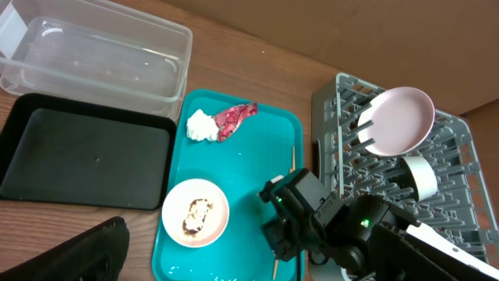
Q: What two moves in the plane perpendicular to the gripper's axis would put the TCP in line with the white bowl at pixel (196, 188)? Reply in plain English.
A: Go 10.3 cm to the left and 22.4 cm down.
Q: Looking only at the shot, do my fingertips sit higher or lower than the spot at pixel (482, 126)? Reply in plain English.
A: The fingertips are lower in the shot.
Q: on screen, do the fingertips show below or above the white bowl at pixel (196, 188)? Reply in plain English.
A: The fingertips appear below the white bowl at pixel (196, 188) in the camera image.
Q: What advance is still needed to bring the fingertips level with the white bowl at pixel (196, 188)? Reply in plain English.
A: Roughly 32.8 cm ahead of the tips.
